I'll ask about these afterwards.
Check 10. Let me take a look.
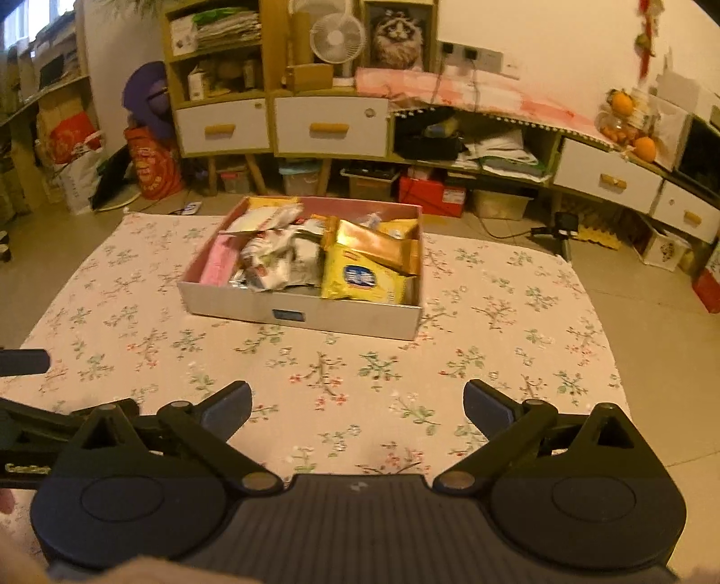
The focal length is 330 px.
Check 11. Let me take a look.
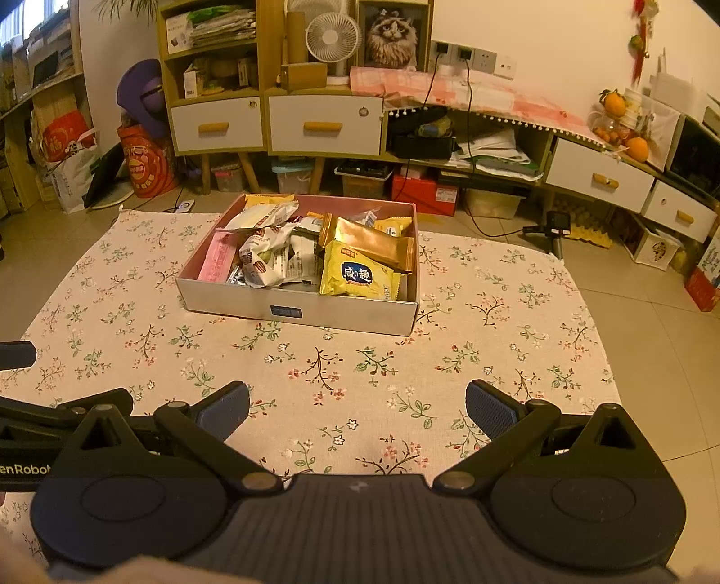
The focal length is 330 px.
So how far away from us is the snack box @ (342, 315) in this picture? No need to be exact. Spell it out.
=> Thirty-two centimetres
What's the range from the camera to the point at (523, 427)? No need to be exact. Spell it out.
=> Seven centimetres
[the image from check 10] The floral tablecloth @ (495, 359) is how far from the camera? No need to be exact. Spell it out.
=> Thirty-one centimetres
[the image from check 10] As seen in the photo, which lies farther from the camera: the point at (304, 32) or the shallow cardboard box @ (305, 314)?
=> The point at (304, 32)
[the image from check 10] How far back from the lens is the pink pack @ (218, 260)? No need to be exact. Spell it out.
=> Thirty-five centimetres
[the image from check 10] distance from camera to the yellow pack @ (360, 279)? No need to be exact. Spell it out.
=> Thirty centimetres
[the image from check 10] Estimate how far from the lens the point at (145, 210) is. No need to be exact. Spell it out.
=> One hundred eighteen centimetres
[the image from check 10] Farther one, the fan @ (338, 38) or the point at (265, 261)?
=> The fan @ (338, 38)
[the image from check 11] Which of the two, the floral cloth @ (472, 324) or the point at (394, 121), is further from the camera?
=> The point at (394, 121)
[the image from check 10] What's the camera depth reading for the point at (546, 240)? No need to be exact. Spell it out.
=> One hundred three centimetres
